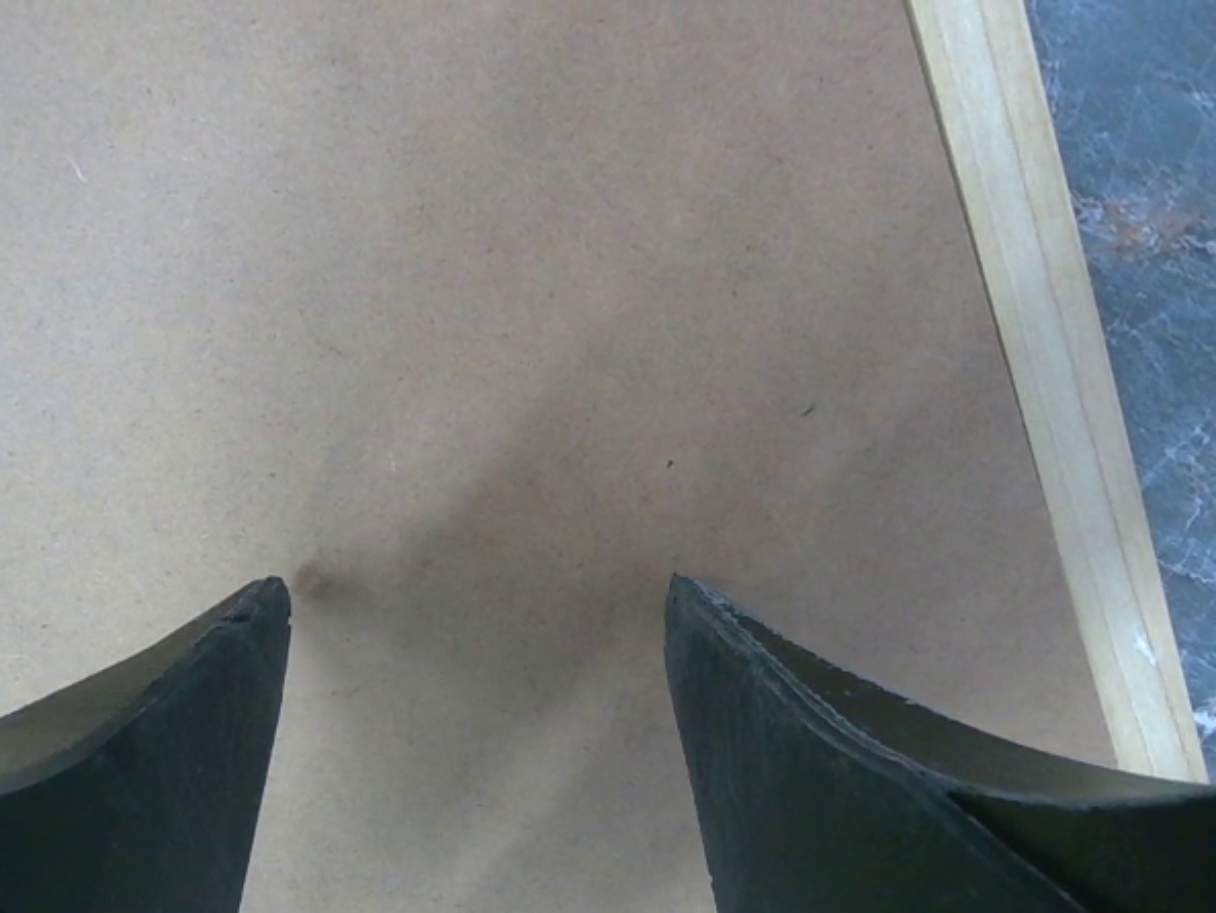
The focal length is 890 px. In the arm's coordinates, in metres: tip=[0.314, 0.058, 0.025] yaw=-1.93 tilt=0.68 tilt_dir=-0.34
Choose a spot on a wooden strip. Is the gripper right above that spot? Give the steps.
Wooden strip: pixel (975, 41)
Where the gripper would land: (475, 572)
Error right in the picture: about 0.081 m
Error up in the picture: about 0.090 m
Picture right, in the arm's axes = (cos(yaw), sin(yaw)) = (cos(-1.93), sin(-1.93)) = (-0.352, -0.936)
Picture up, in the arm's axes = (-sin(yaw), cos(yaw)) = (0.936, -0.352)
Move = error right * picture right + error up * picture up = 0.081 * (-0.352, -0.936) + 0.090 * (0.936, -0.352) = (0.056, -0.107) m
Target = tip + move = (0.314, 0.058) + (0.056, -0.107) = (0.370, -0.049) m
Distance to move = sqrt(0.056^2 + (-0.107)^2) = 0.121 m
Lined up (within 0.02 m)? 0.121 >= 0.02, so no
